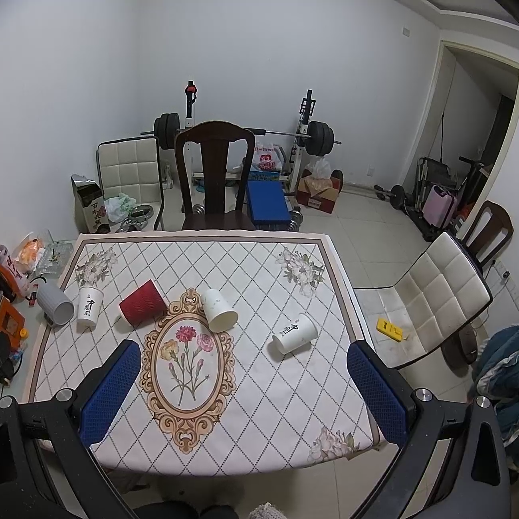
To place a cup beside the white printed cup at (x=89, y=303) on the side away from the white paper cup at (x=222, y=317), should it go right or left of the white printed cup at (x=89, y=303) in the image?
Left.

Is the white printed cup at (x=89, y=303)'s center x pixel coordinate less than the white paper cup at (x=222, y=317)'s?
Yes.

